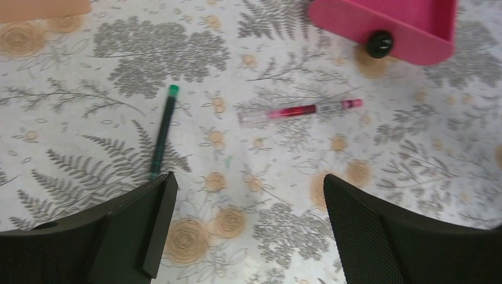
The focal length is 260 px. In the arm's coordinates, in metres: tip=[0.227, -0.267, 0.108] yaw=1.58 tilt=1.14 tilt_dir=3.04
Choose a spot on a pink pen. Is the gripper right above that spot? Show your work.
Pink pen: pixel (262, 116)
Going straight down, the gripper lands at: (225, 189)
Error right in the image ≈ 0.034 m
Error up in the image ≈ 0.071 m
Image right, in the arm's axes = (cos(yaw), sin(yaw)) = (cos(1.58), sin(1.58)) = (-0.009, 1.000)
Image up, in the arm's axes = (-sin(yaw), cos(yaw)) = (-1.000, -0.009)
Move = error right * image right + error up * image up = 0.034 * (-0.009, 1.000) + 0.071 * (-1.000, -0.009) = (-0.071, 0.033) m
New position = tip + move = (0.227, -0.267) + (-0.071, 0.033) = (0.156, -0.234) m
Distance to move = sqrt((-0.071)^2 + 0.033^2) = 0.078 m
Lined up (within 0.02 m)? 0.078 >= 0.02, so no
